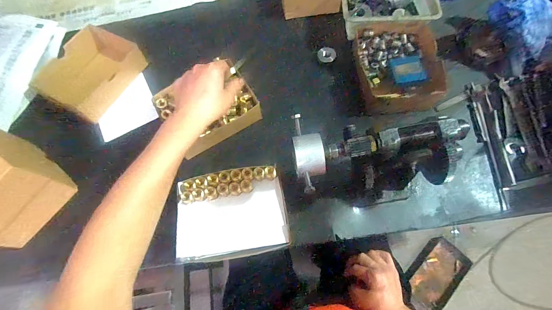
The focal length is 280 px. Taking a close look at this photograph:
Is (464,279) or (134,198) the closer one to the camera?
(134,198)

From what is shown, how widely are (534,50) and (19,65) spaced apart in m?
0.919

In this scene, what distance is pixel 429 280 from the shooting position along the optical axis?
93.1 cm

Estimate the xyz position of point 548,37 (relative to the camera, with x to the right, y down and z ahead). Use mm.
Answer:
(458, -197, 463)

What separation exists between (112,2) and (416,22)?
2.174 feet

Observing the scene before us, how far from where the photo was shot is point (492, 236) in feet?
3.100

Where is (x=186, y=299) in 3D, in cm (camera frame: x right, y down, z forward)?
(-20.6, 33.2, 63.3)

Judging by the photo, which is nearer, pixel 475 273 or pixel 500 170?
pixel 500 170

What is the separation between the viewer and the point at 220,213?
40.9 centimetres

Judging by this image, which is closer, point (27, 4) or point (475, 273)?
point (27, 4)

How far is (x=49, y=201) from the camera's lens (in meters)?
0.427

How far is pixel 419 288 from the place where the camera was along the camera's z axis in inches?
36.66

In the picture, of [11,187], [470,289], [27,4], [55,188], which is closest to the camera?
[11,187]

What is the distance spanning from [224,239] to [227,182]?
83 mm

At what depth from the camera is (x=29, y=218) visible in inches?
16.32

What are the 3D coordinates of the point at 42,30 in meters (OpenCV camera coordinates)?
(-0.468, -0.249, 0.551)

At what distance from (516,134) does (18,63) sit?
90.0 centimetres

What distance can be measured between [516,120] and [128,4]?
2.721ft

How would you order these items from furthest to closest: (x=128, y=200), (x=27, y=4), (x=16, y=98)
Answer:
(x=27, y=4)
(x=16, y=98)
(x=128, y=200)

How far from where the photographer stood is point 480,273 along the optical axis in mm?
906

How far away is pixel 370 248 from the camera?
1.744 feet

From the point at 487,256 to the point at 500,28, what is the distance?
769mm

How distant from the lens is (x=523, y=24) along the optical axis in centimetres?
46.5
